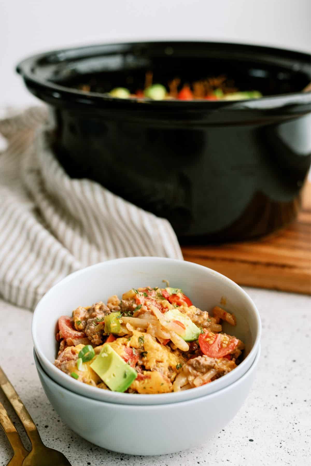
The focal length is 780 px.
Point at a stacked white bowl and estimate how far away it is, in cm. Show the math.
Position in the image: (145, 410)
Edge pixels: (35, 354), (255, 367)
Span in the image = sqrt((255 - 35)^2 + (367 - 354)^2) = 220 px
Real span ≈ 13.7 cm
Distance from the camera = focal length * real span / span in the image = 780 * 13.7 / 220 = 48.6 cm
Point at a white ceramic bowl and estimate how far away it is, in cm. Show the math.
Position in the image: (136, 277)
Edge pixels: (33, 318), (257, 311)
Span in the image = sqrt((257 - 33)^2 + (318 - 311)^2) = 224 px
Real span ≈ 16.3 cm
Distance from the camera = focal length * real span / span in the image = 780 * 16.3 / 224 = 56.8 cm
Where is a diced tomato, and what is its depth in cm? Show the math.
Position in the image: (217, 344)
Edge pixels: (198, 343), (236, 346)
Span in the image = sqrt((236 - 198)^2 + (346 - 343)^2) = 38 px
Real span ≈ 2.5 cm
Distance from the camera = focal length * real span / span in the image = 780 * 2.5 / 38 = 51.3 cm
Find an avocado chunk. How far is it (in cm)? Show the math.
Position in the image: (113, 369)
Edge pixels: (99, 353), (128, 387)
Span in the image = sqrt((128 - 99)^2 + (387 - 353)^2) = 45 px
Real span ≈ 2.8 cm
Distance from the camera = focal length * real span / span in the image = 780 * 2.8 / 45 = 48.5 cm
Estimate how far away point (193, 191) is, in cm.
74.0
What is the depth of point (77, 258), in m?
0.758
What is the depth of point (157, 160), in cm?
72.2
